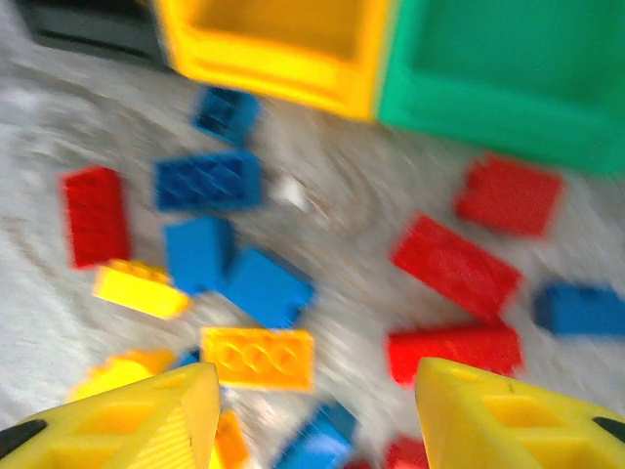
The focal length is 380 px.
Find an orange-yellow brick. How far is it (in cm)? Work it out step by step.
Location: (259, 359)
Edge pixels: (256, 389), (258, 328)
Size in the image = √((258 - 256)² + (389 - 328)²) = 61 px
Physical size ≈ 3.4 cm
Depth = focal length × physical size / size in the image = 380 × 3.4 / 61 = 21.2 cm
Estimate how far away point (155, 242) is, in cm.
25.9
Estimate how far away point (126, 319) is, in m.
0.260
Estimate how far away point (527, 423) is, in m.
0.071
